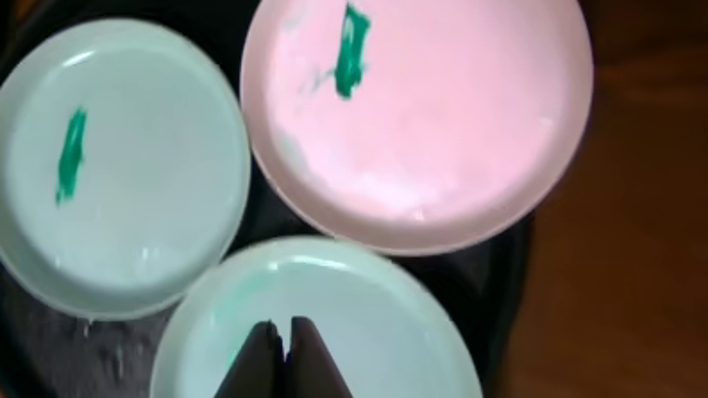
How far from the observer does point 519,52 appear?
0.304m

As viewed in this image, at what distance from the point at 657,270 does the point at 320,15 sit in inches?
8.91

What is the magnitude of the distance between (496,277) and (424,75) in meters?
0.116

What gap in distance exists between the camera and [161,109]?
349 mm

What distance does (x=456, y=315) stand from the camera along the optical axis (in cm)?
33.6

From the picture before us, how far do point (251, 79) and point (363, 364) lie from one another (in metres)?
0.173

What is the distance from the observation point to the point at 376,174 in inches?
13.13

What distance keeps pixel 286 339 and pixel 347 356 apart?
44mm

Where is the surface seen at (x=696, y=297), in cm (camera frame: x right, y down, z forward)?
(17.5, 5.0, 33.2)

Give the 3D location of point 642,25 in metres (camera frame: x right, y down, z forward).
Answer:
(0.155, -0.095, 0.332)

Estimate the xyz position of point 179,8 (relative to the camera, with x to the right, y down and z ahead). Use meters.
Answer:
(-0.111, -0.121, 0.350)

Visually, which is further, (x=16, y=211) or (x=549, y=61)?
(x=16, y=211)

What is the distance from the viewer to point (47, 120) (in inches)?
13.97

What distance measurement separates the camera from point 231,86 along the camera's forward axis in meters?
0.345

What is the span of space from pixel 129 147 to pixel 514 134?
0.744 feet

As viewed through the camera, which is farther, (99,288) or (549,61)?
(99,288)

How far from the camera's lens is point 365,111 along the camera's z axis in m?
0.330

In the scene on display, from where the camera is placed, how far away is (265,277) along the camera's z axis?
338mm

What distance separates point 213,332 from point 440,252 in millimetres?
139

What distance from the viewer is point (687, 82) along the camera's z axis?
331 millimetres
